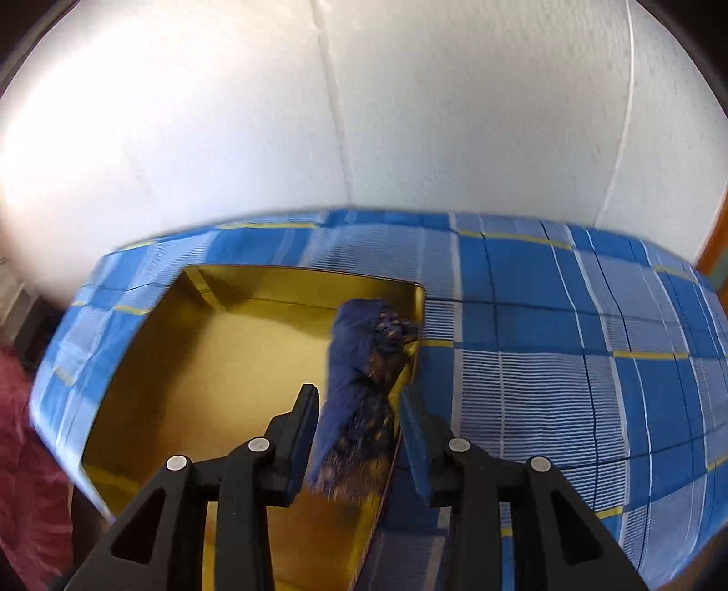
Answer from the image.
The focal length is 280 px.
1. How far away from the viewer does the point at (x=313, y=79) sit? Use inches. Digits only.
9.7
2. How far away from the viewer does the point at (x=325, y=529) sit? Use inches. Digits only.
6.4
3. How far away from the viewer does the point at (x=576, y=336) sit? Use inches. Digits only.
8.9
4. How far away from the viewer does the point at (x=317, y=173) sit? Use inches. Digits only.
14.3
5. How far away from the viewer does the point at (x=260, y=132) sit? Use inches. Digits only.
12.3
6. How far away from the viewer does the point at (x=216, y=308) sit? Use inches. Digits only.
12.0
